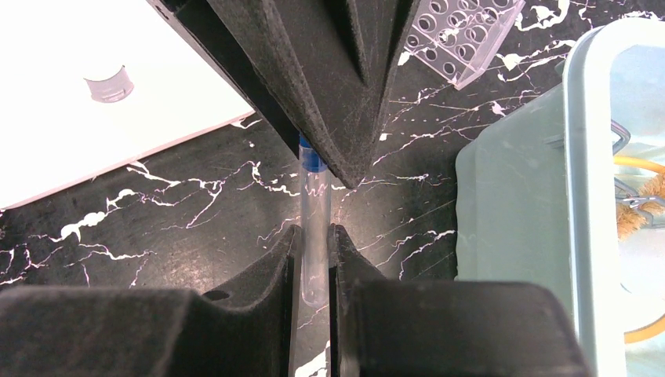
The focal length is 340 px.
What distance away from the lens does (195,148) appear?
0.24 metres

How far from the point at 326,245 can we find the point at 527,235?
0.11 metres

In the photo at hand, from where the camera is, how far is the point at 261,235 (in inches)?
9.73

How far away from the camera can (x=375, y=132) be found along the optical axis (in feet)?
0.38

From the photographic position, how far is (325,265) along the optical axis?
147mm

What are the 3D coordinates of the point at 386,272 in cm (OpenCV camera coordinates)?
(4.1, 6.1, 26.1)

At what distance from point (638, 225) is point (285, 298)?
32.1 cm

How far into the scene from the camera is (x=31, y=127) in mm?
221

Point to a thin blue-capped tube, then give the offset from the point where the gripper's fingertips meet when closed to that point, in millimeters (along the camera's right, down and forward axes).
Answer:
(314, 204), offset (0, -13, -13)

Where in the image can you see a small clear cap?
[108, 84]

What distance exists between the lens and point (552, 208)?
158 mm

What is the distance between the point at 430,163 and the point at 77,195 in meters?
0.26

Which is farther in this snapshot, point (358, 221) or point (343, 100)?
point (358, 221)

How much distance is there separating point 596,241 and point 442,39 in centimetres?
21.4

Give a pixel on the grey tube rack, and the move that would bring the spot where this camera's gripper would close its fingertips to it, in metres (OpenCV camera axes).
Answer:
(466,35), offset (0.121, -0.150, 0.137)

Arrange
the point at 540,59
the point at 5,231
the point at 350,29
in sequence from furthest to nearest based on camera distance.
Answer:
the point at 540,59 > the point at 5,231 > the point at 350,29

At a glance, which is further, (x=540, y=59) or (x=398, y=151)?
(x=540, y=59)

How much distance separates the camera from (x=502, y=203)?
0.20 m

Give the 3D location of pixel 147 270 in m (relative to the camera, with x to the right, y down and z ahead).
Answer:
(-0.127, 0.054, 0.231)

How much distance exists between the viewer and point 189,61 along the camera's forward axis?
0.801ft
